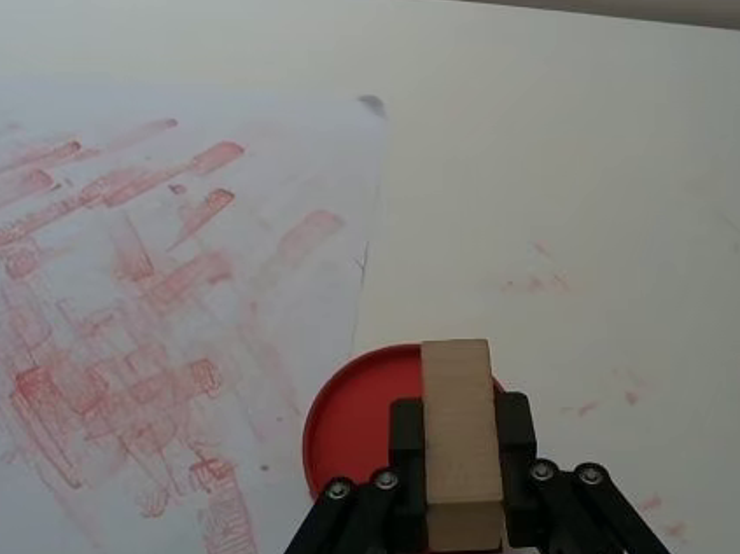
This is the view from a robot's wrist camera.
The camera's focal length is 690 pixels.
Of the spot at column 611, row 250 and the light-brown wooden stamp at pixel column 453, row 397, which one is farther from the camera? the spot at column 611, row 250
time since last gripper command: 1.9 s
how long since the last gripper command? It's been 1.9 s since the last gripper command.
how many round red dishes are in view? There is one round red dish.
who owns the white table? Can't tell who owns the table from the photo.
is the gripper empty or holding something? holding a wooden block
